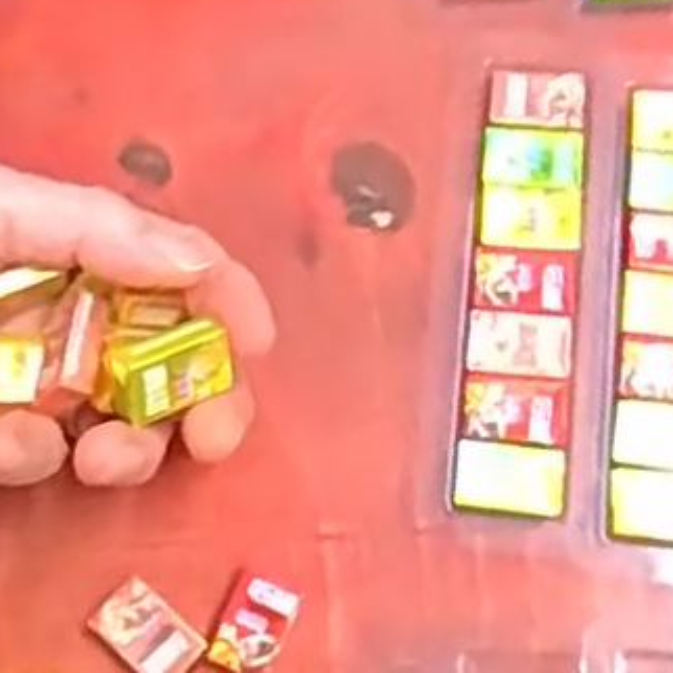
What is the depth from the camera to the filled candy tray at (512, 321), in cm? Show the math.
Opposite edges: (535, 70), (506, 517)
Physical size across the line of sight ~ 11.5 cm
Size in the image = sqrt((535 - 506)**2 + (517 - 70)**2) = 448 px
Focal length ~ 1210 px
Depth = focal length * physical size / size in the image = 1210 * 11.5 / 448 = 31.1 cm
